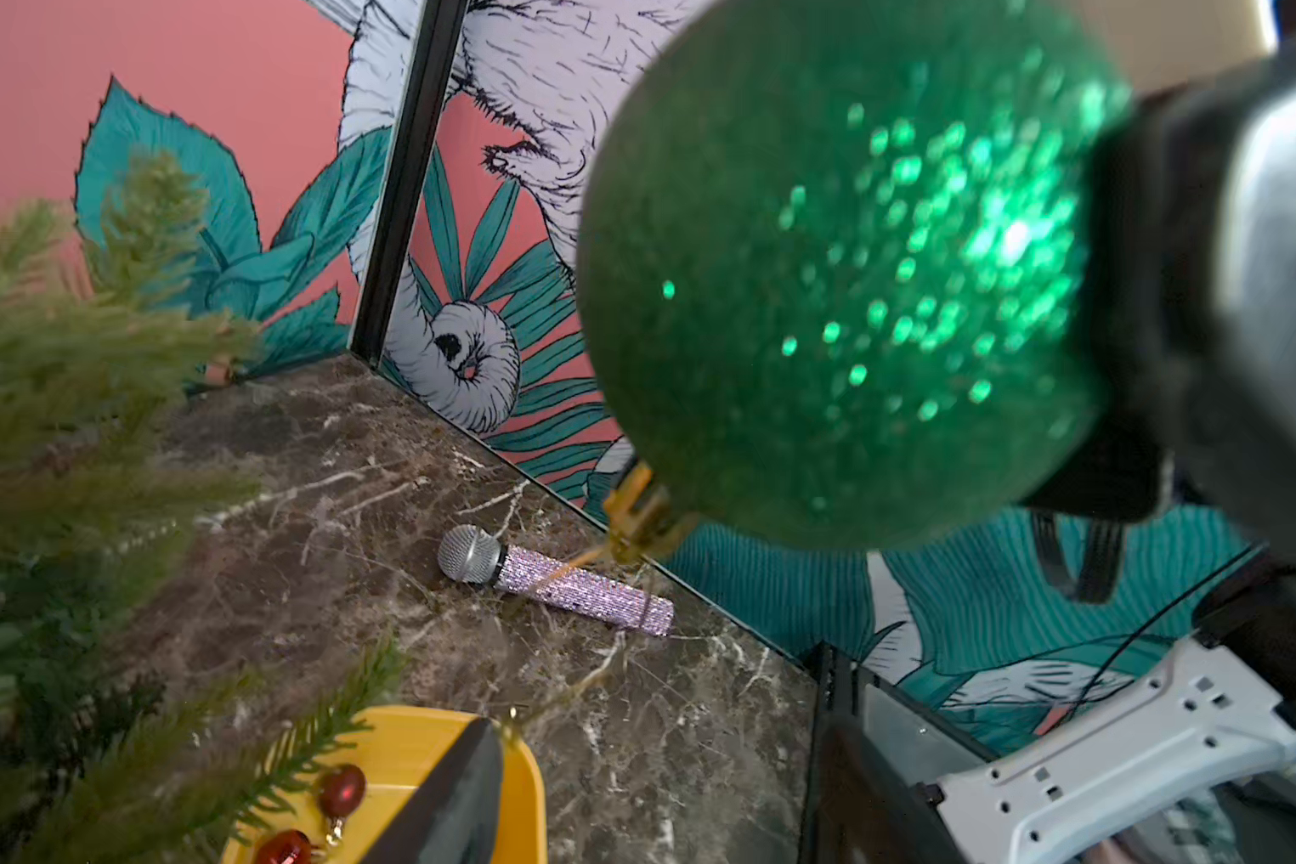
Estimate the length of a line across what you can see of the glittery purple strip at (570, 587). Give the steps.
Physical size: about 18.4 cm
Edge pixels: (502, 565), (670, 621)
Apparent size = sqrt((670 - 502)^2 + (621 - 565)^2) = 177 px
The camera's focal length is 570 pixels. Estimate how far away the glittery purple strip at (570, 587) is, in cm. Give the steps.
Distance from the camera = focal length * physical size / apparent size = 570 * 18.4 / 177 = 59.3 cm
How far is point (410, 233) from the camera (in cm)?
75.7
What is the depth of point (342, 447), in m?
0.623
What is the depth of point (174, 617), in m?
0.417
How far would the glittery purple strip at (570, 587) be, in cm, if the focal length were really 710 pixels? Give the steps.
Distance from the camera = focal length * physical size / apparent size = 710 * 18.4 / 177 = 73.8 cm
